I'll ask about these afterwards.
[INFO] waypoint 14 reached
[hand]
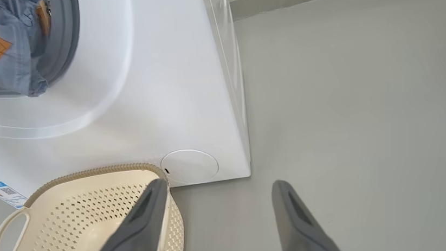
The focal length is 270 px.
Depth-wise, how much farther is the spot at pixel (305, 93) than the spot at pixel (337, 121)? Roughly 8cm
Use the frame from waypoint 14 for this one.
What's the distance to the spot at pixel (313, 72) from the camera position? Roughly 67cm
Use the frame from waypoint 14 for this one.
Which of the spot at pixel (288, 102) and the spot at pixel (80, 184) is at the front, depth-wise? The spot at pixel (80, 184)
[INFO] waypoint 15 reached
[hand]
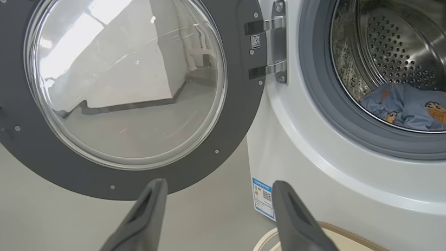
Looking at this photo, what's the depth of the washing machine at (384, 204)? Roughly 40cm
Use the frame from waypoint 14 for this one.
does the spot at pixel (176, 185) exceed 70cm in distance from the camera No
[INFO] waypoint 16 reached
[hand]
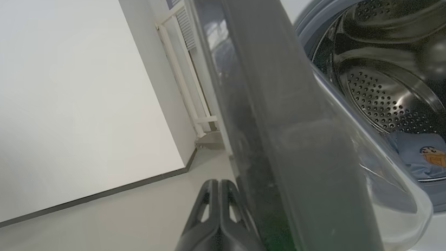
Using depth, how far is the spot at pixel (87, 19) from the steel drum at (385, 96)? Roughly 128cm
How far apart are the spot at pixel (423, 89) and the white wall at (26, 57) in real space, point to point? Roughly 162cm
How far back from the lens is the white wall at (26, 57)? Roughly 131cm
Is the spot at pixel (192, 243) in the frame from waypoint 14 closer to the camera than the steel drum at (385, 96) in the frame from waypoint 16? Yes
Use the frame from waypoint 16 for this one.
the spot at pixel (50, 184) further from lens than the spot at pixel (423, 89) Yes
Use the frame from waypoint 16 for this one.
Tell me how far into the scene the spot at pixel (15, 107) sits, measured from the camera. Roughly 138cm
